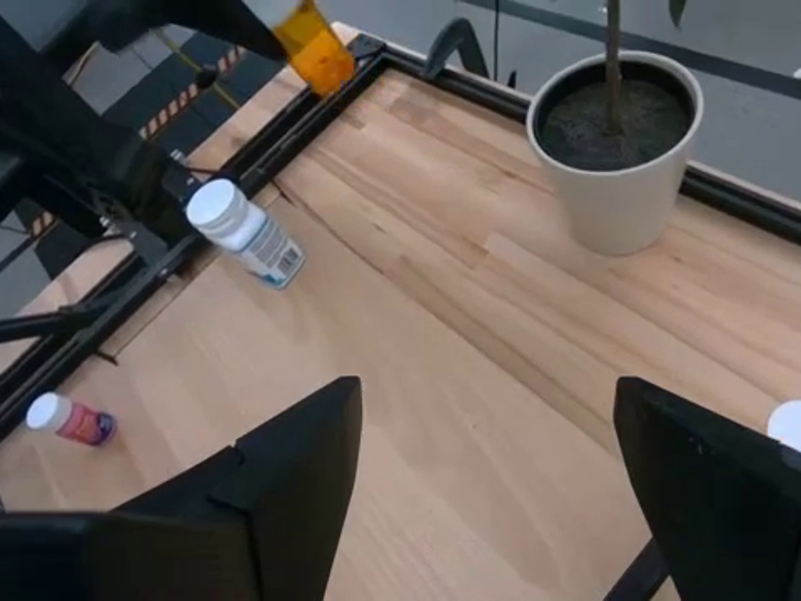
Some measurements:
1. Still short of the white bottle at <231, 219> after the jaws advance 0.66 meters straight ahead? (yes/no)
No.
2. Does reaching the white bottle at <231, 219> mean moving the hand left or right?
Left.
